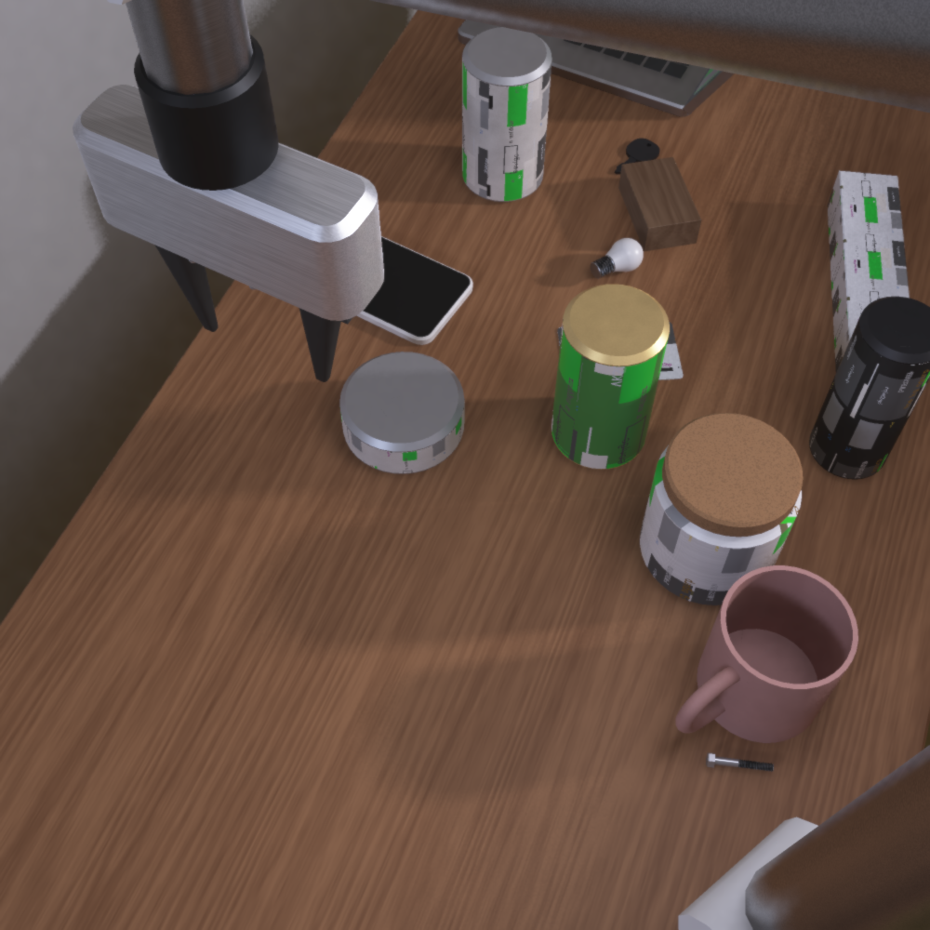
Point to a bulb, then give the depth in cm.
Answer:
[618, 259], 90.4 cm

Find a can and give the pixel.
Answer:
[403, 412]

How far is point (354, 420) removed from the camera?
0.801 metres

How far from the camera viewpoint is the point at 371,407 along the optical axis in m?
0.807

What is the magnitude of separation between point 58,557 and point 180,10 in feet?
1.482

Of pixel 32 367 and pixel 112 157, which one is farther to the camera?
pixel 32 367

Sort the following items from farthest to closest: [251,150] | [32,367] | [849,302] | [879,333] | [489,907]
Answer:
[32,367], [849,302], [879,333], [489,907], [251,150]

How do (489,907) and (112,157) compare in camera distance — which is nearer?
(112,157)

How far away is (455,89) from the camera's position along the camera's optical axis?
1.041 meters

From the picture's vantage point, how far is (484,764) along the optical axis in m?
0.706

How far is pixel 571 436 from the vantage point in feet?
2.621

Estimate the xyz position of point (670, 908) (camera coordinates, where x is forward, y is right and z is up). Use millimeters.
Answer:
(661, 114, -245)

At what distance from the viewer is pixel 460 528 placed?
795 mm

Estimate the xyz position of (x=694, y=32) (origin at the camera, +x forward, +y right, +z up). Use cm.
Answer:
(21.1, 4.1, 7.6)

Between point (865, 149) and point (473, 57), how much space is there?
1.157ft

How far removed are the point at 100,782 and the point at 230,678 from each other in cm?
9.5

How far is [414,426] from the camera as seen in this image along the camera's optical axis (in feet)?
2.620

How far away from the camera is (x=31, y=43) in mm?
852

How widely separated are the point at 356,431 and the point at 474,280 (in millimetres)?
186
